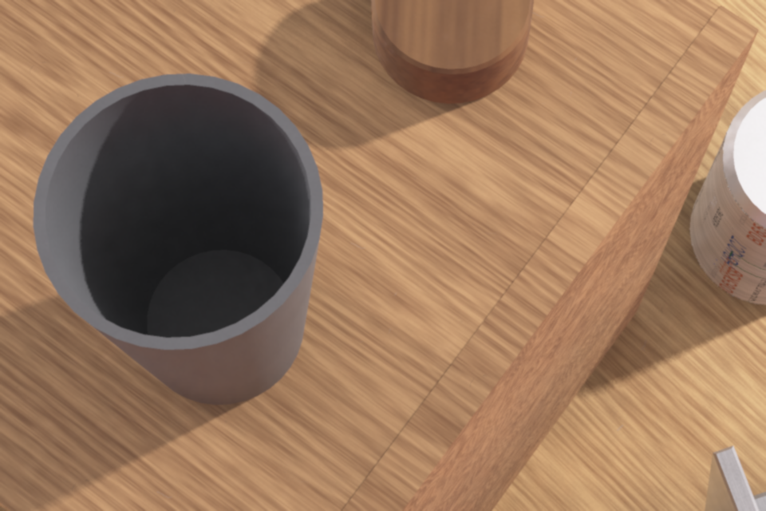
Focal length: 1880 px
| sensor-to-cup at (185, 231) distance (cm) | 55.1 |
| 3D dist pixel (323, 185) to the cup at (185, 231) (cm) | 5.0 |
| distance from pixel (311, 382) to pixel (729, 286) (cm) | 38.7 |
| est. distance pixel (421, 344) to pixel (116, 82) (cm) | 12.7 |
